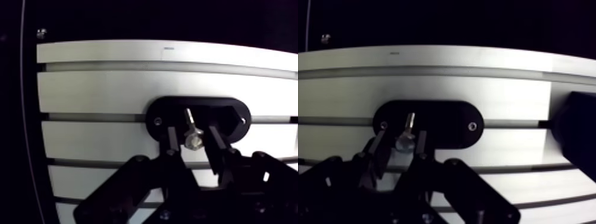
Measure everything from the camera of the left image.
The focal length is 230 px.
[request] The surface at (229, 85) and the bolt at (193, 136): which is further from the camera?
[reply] The surface at (229, 85).
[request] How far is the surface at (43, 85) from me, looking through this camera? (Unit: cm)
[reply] 21 cm.
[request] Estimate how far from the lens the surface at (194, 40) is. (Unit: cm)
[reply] 21 cm.
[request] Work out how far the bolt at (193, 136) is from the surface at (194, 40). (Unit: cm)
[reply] 9 cm.
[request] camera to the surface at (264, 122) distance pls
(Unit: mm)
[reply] 225 mm.
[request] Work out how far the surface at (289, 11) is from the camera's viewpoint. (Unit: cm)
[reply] 20 cm.
